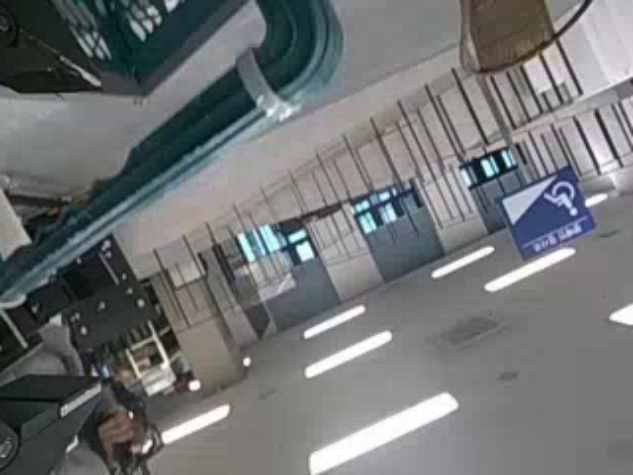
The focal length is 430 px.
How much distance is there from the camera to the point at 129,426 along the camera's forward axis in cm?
98.9

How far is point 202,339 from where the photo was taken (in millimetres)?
6450

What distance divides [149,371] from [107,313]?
3.143m

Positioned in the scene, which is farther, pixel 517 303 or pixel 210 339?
pixel 210 339

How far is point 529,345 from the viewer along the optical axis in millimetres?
3696

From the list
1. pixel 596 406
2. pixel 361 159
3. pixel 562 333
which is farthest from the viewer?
pixel 361 159

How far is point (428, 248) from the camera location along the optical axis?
836.7 cm

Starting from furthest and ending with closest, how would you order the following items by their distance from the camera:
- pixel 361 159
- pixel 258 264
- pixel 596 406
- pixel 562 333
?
pixel 258 264
pixel 361 159
pixel 562 333
pixel 596 406

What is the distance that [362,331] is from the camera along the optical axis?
633.5 centimetres

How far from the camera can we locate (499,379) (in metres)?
3.404

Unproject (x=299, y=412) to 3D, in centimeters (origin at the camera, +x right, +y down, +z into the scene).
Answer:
(-18.7, 188.5, 457.4)

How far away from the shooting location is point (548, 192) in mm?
3618

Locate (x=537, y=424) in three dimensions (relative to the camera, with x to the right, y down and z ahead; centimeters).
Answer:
(137.6, 117.4, 270.4)

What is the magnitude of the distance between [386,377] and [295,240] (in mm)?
4230

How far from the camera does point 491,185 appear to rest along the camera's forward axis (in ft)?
25.599

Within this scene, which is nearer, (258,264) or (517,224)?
(517,224)

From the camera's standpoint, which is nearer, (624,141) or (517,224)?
(517,224)

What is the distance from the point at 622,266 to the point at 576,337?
4.517ft

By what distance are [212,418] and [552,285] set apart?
445.6 cm

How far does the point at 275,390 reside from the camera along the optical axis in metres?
5.580

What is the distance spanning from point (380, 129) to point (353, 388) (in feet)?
9.509

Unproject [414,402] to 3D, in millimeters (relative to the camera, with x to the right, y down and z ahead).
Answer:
(834, 1421, 3687)

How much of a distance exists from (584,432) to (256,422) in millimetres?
3447
